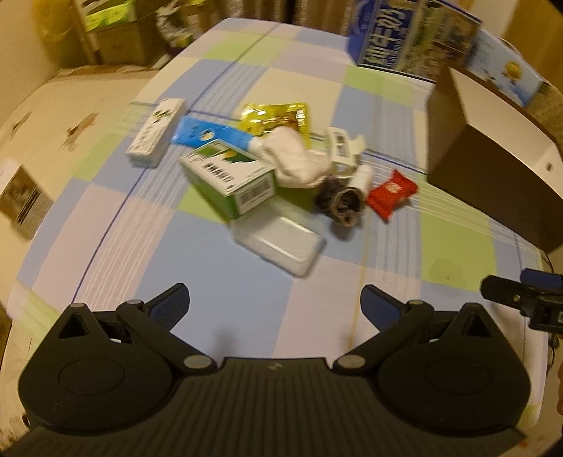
Figure out whether the green box near (229,175) or the yellow packet near (277,116) is nearer the camera. Reply in plain English. The green box is closer to the camera.
Figure out whether the spot at (134,267) or the spot at (135,109) is nearer the camera. Reply in plain English. The spot at (134,267) is closer to the camera.
Figure out whether the spot at (391,57) or the empty brown box near (493,175) is nearer the camera. Reply in plain English. The empty brown box near (493,175) is closer to the camera.
Figure out whether the spot at (448,240) or the dark scrunchie near (343,204) is nearer the camera. Reply in plain English. The dark scrunchie near (343,204) is closer to the camera.
Figure out whether the spot at (330,252) or the spot at (168,114) is nearer the camera. Reply in plain English. The spot at (330,252) is closer to the camera.
